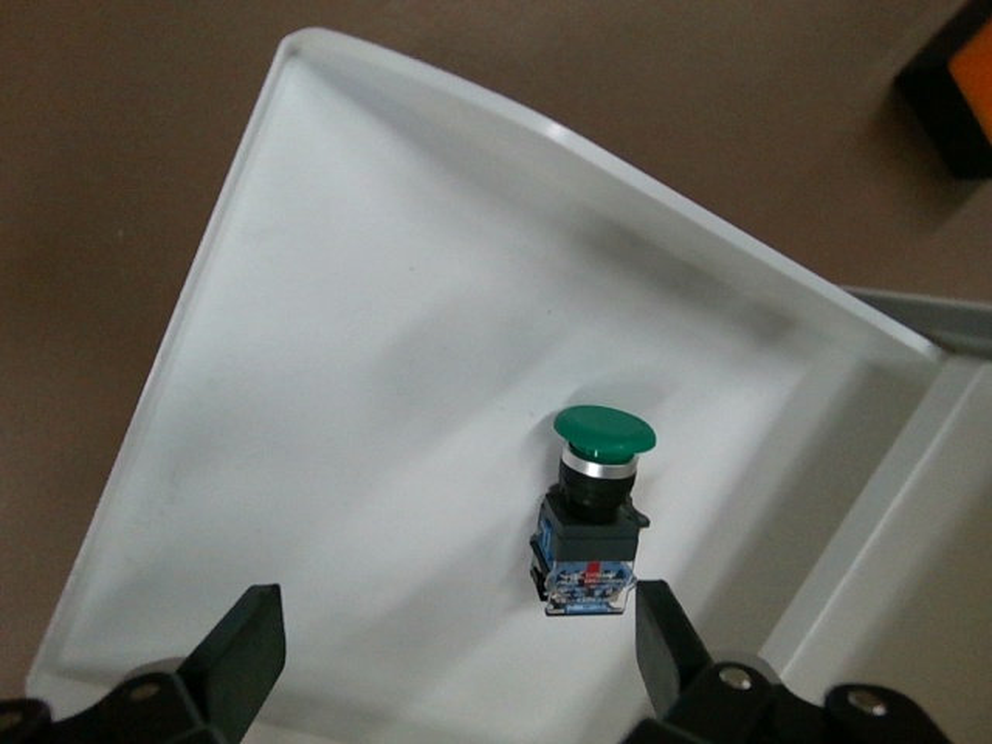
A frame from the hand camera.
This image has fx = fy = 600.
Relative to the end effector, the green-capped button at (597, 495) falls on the right.
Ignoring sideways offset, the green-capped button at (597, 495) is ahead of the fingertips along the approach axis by 6.1 centimeters.
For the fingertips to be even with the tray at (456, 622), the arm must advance 8.8 centimeters.
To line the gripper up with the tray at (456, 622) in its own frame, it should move 0.7 centimeters to the left and 5.8 centimeters down.
